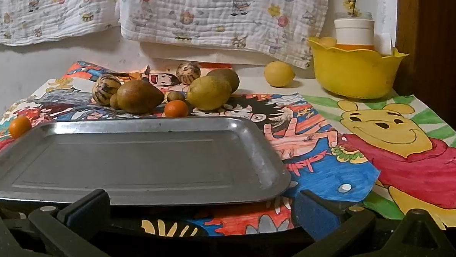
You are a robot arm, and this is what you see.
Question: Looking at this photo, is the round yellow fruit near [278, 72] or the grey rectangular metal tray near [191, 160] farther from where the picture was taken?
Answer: The farther one is the round yellow fruit.

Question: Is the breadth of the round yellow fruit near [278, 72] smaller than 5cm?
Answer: No

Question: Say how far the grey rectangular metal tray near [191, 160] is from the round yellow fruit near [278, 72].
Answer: roughly 34.7cm

